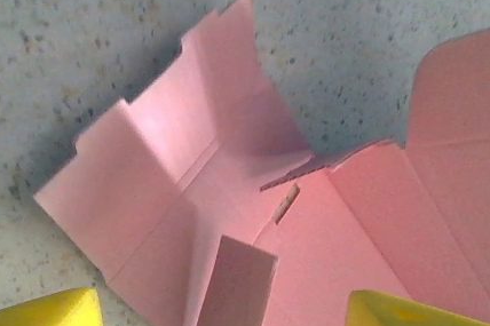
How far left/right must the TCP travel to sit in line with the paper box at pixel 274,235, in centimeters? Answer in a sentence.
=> The sideways correction needed to align the end effector with the paper box at pixel 274,235 is 2.1 cm to the right.
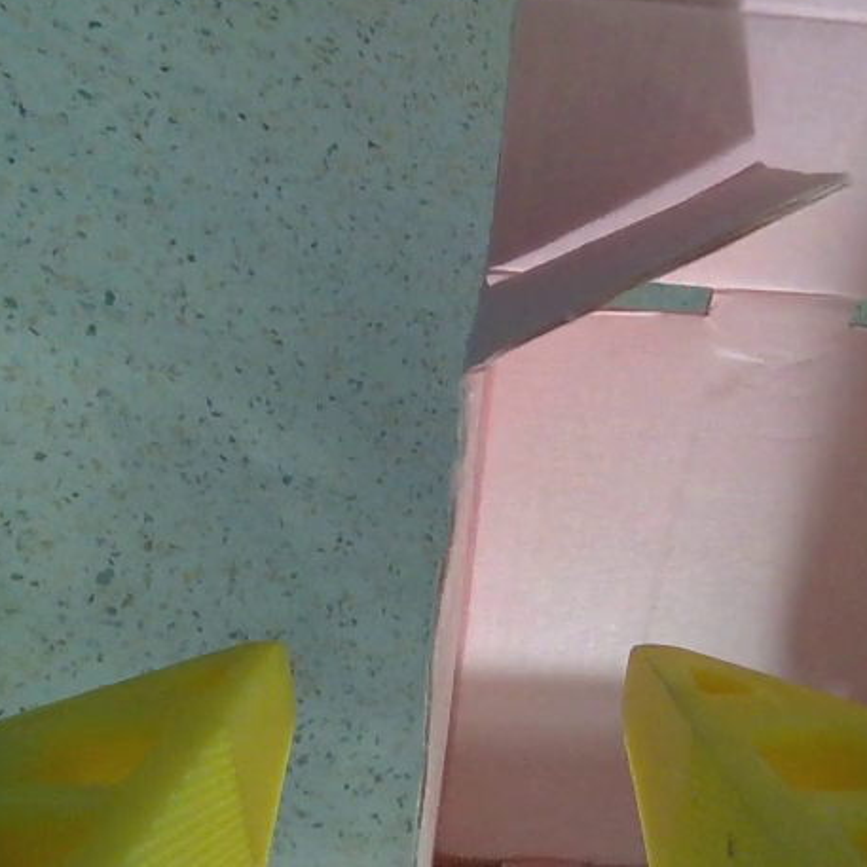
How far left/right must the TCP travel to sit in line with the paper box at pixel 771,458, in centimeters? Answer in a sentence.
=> The sideways correction needed to align the end effector with the paper box at pixel 771,458 is 5.7 cm to the right.
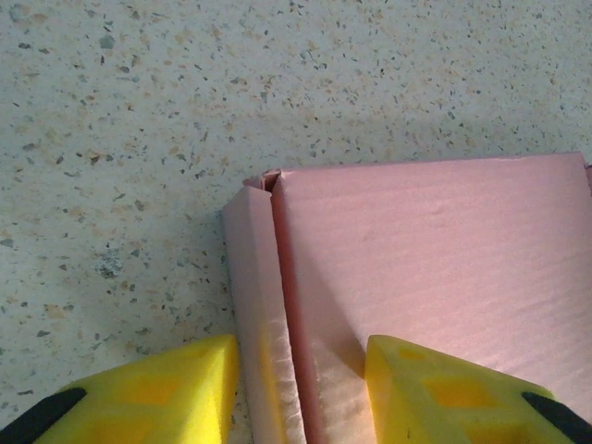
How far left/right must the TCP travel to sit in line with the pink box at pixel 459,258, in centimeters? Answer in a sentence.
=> The sideways correction needed to align the end effector with the pink box at pixel 459,258 is 4.9 cm to the right.
